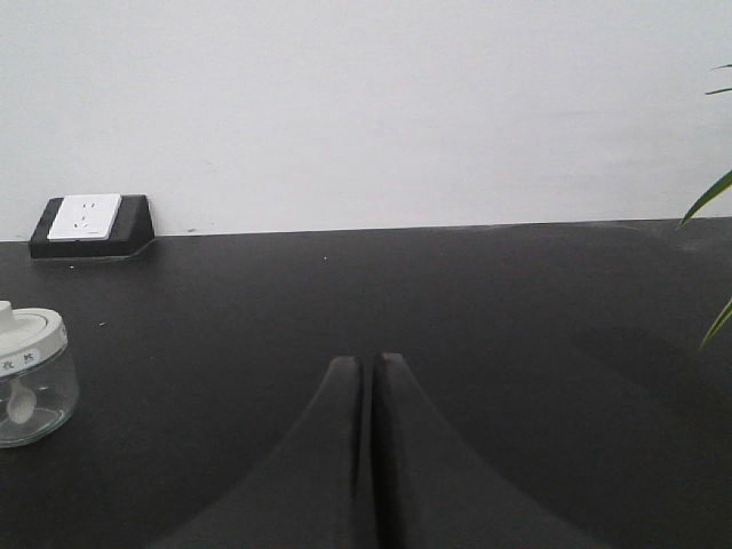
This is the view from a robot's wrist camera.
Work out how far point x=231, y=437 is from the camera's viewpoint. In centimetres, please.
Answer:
Around 42.8 cm
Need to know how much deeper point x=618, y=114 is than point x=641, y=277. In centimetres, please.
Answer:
Around 15.3 cm
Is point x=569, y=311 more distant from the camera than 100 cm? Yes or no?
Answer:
No
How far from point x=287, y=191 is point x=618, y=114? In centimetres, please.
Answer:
Around 50.8 cm
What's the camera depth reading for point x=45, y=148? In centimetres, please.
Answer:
Around 86.5 cm
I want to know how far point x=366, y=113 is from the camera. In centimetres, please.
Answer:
Around 84.4 cm
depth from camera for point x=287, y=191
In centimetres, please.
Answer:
Around 88.9 cm
